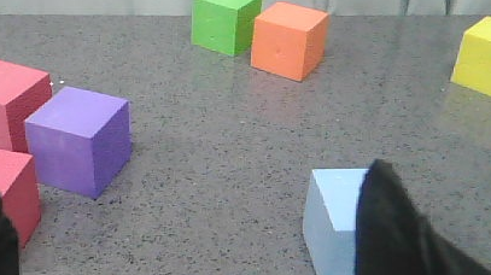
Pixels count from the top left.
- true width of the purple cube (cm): 9.4
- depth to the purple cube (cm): 44.3
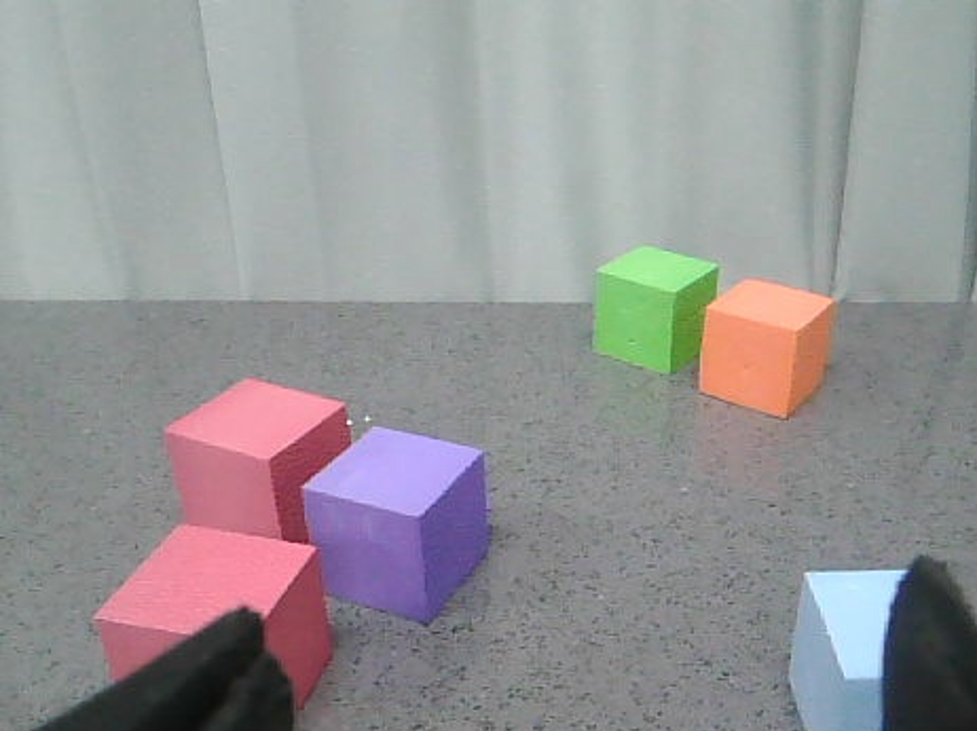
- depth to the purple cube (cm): 44.4
